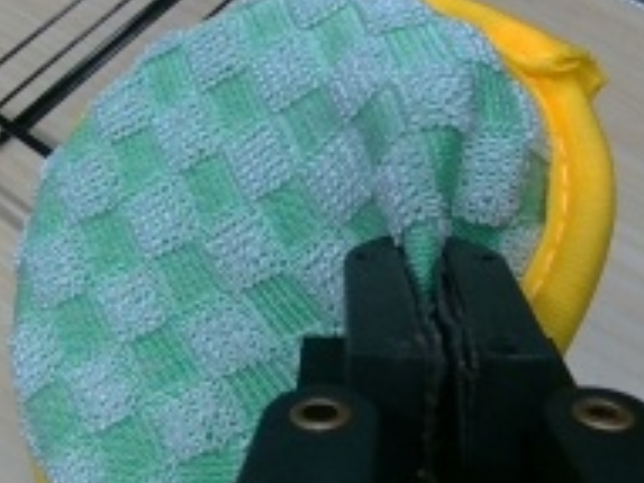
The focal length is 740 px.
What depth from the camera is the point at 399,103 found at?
0.374 feet

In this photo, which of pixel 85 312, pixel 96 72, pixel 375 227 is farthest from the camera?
pixel 96 72

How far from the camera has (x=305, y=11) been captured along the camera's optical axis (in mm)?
145

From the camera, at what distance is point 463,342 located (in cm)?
8.1

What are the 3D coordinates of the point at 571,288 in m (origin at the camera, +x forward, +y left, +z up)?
(0.123, -0.043, -0.008)

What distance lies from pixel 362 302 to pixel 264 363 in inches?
1.49

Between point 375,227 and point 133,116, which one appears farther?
point 133,116

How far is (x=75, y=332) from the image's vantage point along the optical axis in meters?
0.15

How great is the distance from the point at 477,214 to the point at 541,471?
5.3cm

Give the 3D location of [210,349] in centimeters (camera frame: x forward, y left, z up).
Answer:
(12.8, 1.9, -1.9)

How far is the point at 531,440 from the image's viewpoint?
7.4cm

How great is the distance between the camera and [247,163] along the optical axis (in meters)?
0.14

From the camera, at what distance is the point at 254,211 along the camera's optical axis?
0.13 metres

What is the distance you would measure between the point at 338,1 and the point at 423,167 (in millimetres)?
51

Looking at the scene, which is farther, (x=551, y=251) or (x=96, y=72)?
(x=96, y=72)

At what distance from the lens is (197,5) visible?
360mm

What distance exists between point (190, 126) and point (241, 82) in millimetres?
14

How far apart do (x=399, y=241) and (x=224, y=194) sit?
0.04 meters

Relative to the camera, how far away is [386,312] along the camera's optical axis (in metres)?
0.09

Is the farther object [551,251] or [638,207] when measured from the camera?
[638,207]

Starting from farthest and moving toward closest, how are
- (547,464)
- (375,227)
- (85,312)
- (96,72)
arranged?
1. (96,72)
2. (85,312)
3. (375,227)
4. (547,464)

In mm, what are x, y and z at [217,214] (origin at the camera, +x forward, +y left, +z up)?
(136, 19, 5)

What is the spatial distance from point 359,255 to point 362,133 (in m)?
0.03
